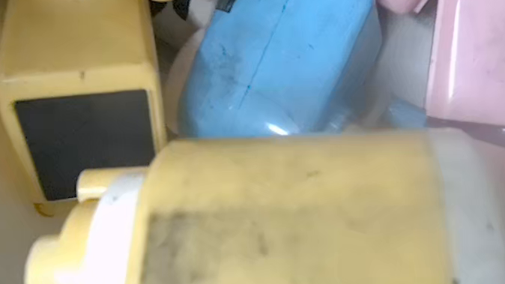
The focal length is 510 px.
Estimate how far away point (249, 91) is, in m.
0.187
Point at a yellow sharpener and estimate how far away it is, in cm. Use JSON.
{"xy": [75, 74], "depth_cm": 15.0}
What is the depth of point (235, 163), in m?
0.087
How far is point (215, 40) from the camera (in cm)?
19.2
